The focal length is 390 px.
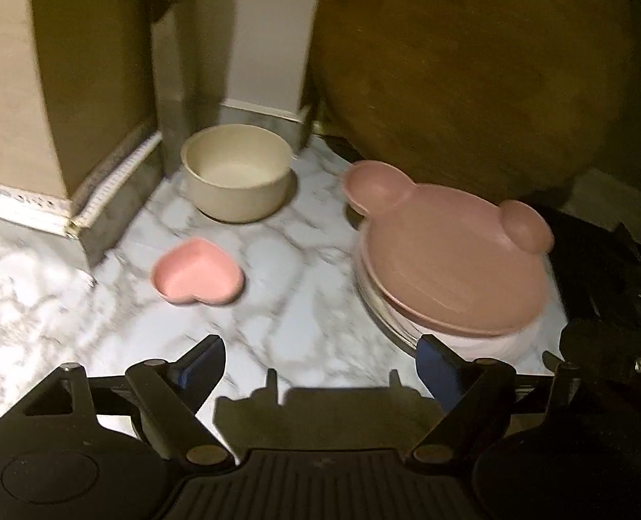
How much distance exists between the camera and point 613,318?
36.9cm

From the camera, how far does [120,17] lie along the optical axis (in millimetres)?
243

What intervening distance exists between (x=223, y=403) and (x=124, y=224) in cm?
20.2

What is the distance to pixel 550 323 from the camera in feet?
1.216

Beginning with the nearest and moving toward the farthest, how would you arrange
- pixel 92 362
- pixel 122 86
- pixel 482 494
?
1. pixel 482 494
2. pixel 92 362
3. pixel 122 86

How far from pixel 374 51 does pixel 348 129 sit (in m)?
0.100

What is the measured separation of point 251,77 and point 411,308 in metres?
0.316

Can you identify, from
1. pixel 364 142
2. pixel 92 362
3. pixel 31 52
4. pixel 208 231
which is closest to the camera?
pixel 31 52

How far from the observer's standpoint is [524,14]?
0.915 ft

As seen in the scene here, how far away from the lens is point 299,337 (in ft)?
1.023

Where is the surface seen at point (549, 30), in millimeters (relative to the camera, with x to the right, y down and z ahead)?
(227, -226, 283)

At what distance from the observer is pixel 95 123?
270 millimetres

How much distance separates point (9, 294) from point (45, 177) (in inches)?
4.77

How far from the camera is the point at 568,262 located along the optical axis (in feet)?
1.437

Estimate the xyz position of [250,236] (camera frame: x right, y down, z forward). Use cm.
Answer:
(-6.8, -2.3, 37.5)

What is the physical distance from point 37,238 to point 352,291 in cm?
29.7

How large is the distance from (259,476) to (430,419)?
0.863ft

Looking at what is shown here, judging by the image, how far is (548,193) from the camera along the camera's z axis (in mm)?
548

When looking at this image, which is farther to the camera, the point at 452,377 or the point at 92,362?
the point at 92,362

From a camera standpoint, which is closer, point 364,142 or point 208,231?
point 208,231

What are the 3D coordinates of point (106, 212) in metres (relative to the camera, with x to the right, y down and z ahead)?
(-0.192, -0.042, 0.307)

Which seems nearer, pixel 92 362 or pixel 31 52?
pixel 31 52

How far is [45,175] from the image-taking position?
246 mm
